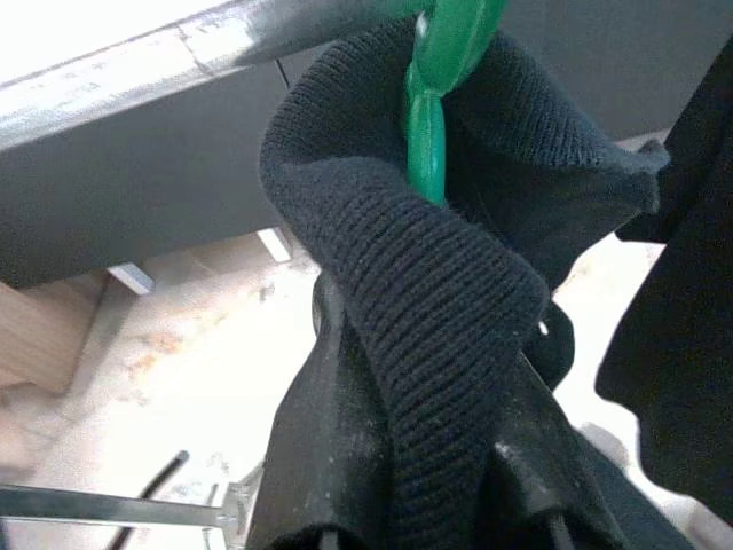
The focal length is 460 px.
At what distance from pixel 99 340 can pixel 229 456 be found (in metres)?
0.507

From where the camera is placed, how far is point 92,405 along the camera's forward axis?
39.53 inches

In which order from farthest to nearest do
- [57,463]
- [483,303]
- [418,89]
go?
[57,463]
[418,89]
[483,303]

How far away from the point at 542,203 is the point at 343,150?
41mm

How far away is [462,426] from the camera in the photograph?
5.4cm

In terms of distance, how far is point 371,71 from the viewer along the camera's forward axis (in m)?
0.084

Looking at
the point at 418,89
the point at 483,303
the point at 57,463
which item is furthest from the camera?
the point at 57,463

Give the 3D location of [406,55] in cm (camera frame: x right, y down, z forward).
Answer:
(0.8, -4.2, 8.4)

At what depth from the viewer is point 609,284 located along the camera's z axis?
32.94 inches

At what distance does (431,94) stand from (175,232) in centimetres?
86.4

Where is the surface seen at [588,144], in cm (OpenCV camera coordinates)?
(4.2, -2.5, 8.4)

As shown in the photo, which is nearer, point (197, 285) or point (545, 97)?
point (545, 97)

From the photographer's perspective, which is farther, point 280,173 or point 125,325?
point 125,325

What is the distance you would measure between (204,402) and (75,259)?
1.254ft

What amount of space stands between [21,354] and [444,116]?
3.723 ft

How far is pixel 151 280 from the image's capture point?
115.4 centimetres

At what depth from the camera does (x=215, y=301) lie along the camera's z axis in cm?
107.8

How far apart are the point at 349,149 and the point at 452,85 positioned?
0.022 metres

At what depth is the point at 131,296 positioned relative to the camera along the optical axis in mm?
1168

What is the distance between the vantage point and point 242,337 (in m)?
0.999

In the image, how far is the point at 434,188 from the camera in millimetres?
85

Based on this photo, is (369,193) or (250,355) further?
(250,355)

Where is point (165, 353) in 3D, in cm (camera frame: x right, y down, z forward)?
(-44.8, 16.7, 103.2)
